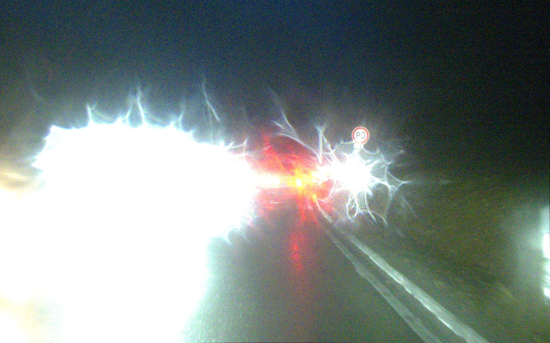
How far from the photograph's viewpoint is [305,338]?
837cm

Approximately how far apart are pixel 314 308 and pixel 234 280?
7.95 feet

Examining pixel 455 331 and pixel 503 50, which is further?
pixel 503 50

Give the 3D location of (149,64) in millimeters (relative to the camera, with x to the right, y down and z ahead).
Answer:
(-8816, -7305, 69801)

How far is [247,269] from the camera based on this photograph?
44.0 ft

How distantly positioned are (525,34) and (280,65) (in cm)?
1060

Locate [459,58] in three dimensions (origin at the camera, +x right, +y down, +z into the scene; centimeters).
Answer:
(626, -367, 3302)

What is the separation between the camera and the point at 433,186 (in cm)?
2721

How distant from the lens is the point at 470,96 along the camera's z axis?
99.7 ft

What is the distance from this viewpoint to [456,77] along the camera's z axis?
3254cm

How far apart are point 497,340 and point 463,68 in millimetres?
25017

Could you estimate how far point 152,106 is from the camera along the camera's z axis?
6988cm

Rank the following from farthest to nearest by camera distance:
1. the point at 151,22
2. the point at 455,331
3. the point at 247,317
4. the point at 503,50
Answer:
1. the point at 151,22
2. the point at 503,50
3. the point at 247,317
4. the point at 455,331

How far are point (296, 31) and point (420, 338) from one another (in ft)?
83.3

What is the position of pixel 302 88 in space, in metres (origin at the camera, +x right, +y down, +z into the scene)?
(0.98, -2.67, 33.14)

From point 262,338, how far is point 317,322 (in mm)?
945

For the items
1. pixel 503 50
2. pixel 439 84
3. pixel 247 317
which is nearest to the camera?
pixel 247 317

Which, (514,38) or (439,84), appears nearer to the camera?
(514,38)

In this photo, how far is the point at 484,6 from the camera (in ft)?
85.7

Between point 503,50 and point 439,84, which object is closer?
point 503,50

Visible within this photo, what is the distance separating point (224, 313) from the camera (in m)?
9.65

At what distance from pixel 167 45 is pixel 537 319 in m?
63.3

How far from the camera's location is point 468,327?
27.5 feet
